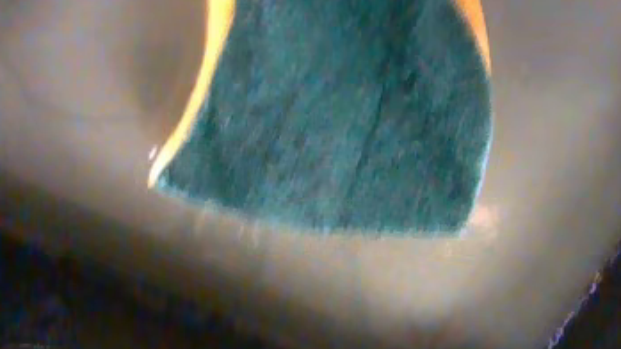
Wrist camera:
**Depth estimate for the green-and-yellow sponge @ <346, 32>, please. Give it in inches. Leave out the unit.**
4.2

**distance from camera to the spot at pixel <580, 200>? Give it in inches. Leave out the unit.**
6.1

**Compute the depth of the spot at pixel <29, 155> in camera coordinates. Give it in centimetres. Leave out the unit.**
14.6

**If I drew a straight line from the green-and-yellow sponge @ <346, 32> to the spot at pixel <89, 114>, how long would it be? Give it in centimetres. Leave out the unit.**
7.0

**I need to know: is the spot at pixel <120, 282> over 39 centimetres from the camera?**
No

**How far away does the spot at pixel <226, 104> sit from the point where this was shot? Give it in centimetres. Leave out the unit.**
11.3

